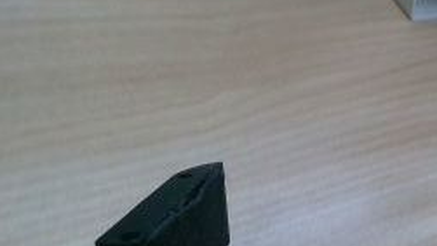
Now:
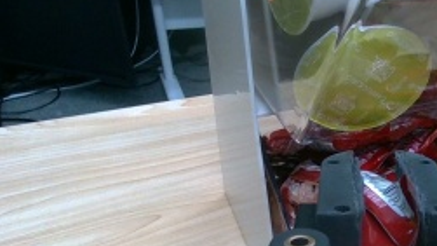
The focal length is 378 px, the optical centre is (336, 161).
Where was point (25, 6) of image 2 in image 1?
out of view
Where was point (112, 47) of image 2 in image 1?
out of view
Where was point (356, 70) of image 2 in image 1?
out of view
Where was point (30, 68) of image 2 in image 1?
out of view
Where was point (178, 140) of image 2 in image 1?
out of view
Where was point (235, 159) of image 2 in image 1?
out of view
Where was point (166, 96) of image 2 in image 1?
out of view
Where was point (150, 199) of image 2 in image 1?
out of view
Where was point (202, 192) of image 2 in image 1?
out of view
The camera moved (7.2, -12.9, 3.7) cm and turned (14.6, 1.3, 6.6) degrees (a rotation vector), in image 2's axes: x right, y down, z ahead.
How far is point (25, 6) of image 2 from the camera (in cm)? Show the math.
Match in image 1: out of view, so can't triangulate
Depth by eye ≈ 129.9 cm
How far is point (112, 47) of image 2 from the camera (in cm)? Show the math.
Match in image 1: out of view, so can't triangulate
Depth by eye ≈ 135.6 cm
